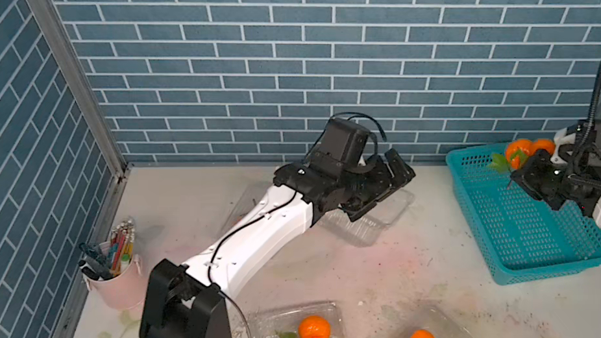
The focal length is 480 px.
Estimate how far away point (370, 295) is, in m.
1.00
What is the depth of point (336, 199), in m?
0.68
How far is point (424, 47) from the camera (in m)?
1.01
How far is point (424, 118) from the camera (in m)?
1.16
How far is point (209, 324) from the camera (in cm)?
49.9
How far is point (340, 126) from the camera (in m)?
0.67
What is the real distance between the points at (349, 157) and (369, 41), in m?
0.41
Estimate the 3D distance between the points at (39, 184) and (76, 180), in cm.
15.5
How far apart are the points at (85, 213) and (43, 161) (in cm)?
20.4
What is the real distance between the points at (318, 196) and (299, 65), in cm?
50.5
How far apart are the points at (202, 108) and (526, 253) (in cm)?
81.8
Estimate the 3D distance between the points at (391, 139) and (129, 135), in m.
0.66
